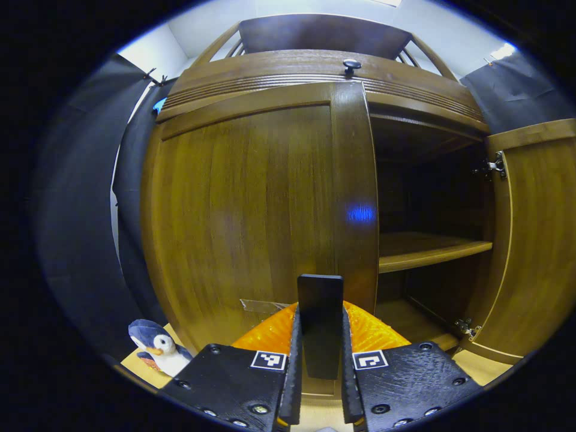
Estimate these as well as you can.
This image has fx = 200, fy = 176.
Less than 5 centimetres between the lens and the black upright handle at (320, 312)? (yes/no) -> No.
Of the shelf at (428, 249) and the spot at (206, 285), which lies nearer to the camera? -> The spot at (206, 285).
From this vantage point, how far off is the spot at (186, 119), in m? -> Approximately 0.181 metres.
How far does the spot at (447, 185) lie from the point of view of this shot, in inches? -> Approximately 12.0 inches.
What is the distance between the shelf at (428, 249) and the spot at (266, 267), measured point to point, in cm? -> Approximately 22.9 centimetres.
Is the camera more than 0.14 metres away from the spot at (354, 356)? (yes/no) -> No.
